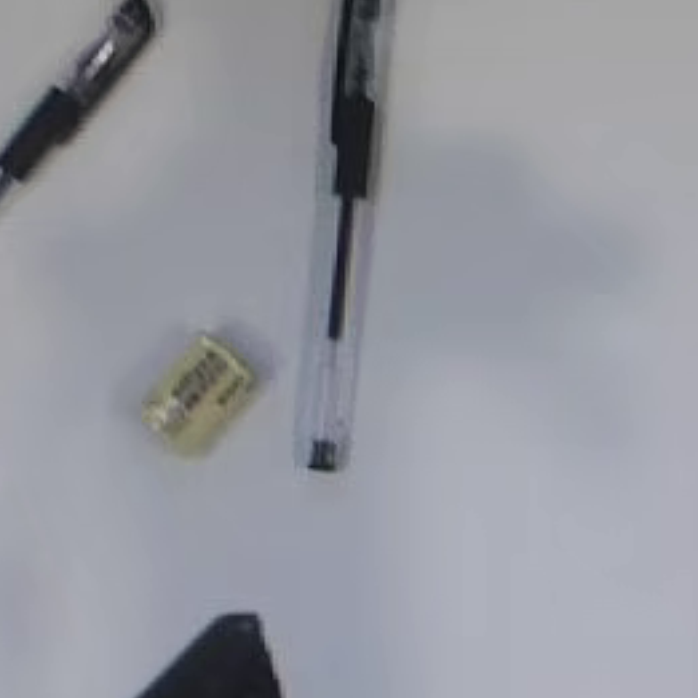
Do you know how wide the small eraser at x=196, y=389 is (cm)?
2.3 cm.
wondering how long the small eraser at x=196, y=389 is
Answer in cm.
3.4 cm.
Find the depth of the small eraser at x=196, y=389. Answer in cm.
38.5 cm.
